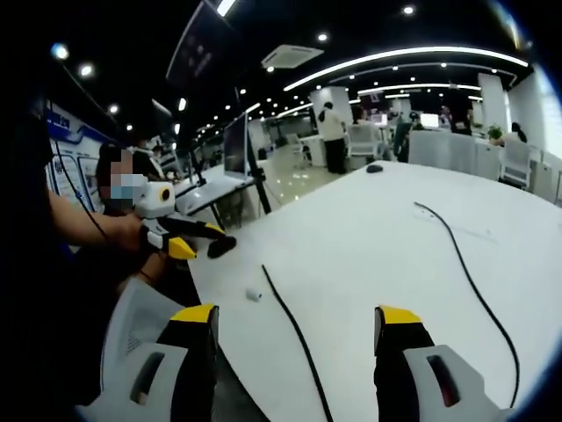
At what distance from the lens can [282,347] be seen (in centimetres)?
24.0

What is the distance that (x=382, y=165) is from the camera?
1000 millimetres

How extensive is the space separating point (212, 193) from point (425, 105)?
375.0 cm

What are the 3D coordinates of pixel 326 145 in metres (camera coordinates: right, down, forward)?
(0.758, -1.505, 3.553)

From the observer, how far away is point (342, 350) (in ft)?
0.70

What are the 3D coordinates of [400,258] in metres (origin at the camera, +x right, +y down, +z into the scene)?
(0.241, 0.084, 0.345)

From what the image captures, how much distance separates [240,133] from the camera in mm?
626

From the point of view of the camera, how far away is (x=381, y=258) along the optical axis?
36.5 cm

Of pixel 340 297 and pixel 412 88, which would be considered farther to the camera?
pixel 412 88

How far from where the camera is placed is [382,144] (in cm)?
289.2

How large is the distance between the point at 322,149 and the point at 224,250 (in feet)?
13.07

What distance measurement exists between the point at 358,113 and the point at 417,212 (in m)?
3.00

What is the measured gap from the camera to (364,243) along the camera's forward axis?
423mm

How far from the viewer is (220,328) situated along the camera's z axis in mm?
290

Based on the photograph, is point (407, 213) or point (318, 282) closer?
point (318, 282)

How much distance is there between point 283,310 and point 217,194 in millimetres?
460

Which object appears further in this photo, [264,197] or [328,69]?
[328,69]

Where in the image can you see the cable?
(293,320)

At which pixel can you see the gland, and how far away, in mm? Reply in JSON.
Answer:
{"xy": [254, 294], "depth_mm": 354}
